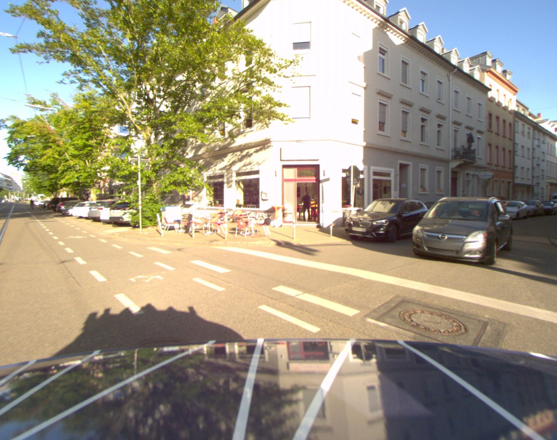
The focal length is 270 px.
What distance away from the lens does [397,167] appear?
58.1 feet

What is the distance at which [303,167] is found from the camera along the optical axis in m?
13.9

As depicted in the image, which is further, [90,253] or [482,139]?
[482,139]

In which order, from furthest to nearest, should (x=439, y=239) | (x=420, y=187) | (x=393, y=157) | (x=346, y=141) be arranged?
(x=420, y=187) > (x=393, y=157) > (x=346, y=141) > (x=439, y=239)

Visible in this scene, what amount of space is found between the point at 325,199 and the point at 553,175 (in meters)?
53.2

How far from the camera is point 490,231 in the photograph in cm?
691

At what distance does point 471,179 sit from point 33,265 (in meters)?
30.8

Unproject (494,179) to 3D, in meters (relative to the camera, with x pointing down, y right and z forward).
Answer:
(-3.76, 19.21, 25.75)

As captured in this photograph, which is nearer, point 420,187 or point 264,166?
point 264,166

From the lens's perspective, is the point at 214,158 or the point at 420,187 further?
the point at 420,187

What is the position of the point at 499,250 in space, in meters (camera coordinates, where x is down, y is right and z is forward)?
(0.70, 5.24, 6.98)

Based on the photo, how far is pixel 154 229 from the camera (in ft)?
43.6

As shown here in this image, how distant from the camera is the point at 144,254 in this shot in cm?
844

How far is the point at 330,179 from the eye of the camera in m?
13.9

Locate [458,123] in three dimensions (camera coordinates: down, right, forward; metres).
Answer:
(-7.96, 14.57, 22.86)

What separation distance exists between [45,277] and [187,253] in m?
3.69

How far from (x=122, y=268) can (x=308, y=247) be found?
242 inches

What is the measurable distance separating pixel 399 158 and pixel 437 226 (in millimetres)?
11451

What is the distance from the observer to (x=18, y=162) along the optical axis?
31.1 m

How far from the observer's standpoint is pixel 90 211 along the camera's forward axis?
17.4m

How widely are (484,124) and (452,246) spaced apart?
88.4ft

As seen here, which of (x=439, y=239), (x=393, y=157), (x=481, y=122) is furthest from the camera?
(x=481, y=122)

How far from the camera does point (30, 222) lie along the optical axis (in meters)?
18.8
